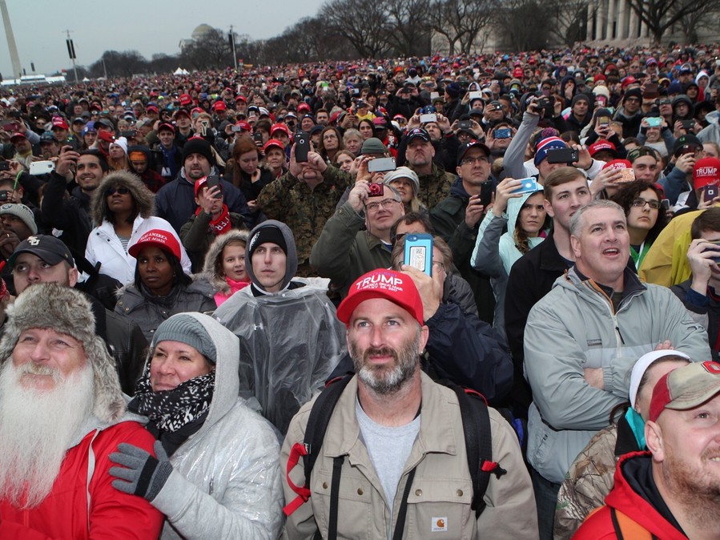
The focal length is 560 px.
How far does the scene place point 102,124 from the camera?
13.0 m

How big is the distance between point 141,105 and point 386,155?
17.8m

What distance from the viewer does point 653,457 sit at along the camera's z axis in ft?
6.21

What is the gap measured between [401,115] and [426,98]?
2769 mm

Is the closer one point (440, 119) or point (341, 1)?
point (440, 119)

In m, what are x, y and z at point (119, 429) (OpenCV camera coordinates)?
(-1.02, 0.68, 2.43)

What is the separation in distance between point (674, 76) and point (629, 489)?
20.9 metres

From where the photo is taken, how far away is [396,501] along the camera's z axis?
220 centimetres

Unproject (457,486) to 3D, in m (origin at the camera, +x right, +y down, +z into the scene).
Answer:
(0.38, 0.84, 2.18)

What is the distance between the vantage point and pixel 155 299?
391 centimetres

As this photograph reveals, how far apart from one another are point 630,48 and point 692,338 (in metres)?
52.2

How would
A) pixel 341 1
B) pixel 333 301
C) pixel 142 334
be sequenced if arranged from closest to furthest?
1. pixel 142 334
2. pixel 333 301
3. pixel 341 1

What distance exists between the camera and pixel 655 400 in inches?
78.0

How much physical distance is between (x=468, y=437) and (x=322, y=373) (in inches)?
44.8

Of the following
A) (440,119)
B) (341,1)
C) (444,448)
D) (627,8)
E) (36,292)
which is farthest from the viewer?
(341,1)

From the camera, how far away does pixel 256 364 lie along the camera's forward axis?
10.4 feet

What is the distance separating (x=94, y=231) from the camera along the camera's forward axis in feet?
16.9

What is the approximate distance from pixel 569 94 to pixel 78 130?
1348 centimetres

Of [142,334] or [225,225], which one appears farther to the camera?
[225,225]

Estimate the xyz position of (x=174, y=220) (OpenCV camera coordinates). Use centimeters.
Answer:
(-217, -58, 665)

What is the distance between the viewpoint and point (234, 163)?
7.72 meters

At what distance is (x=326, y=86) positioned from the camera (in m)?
21.2

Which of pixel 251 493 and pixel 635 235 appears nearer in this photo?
pixel 251 493
